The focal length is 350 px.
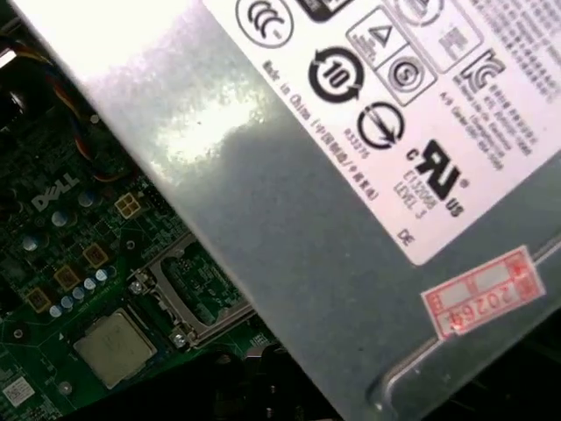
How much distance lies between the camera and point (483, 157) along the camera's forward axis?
0.142 feet

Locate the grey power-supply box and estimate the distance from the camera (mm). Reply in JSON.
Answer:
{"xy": [351, 175], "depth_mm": 43}

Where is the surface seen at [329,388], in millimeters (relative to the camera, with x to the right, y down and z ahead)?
(6, 21, 43)

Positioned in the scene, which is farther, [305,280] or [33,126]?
[33,126]

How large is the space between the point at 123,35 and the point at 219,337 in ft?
0.551

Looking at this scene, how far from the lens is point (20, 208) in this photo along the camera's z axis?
7.07 inches

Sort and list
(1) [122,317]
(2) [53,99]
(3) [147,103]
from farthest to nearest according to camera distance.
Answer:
1. (1) [122,317]
2. (2) [53,99]
3. (3) [147,103]

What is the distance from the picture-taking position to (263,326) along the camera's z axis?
18.5 centimetres

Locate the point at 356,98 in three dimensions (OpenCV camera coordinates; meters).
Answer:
(0.010, -0.015, 0.043)

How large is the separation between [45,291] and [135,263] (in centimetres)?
4.6

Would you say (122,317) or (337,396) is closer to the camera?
(337,396)

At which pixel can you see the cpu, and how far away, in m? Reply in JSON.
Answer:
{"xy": [114, 349], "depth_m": 0.178}

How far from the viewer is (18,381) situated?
0.181m

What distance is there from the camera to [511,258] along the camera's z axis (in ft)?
0.143

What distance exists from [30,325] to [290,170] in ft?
0.662

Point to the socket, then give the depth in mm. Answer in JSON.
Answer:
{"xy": [198, 293], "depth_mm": 185}

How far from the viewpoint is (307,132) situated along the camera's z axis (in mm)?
42

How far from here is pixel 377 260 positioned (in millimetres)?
43

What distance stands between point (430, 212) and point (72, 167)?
7.44 inches

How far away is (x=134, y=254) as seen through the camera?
0.183 meters
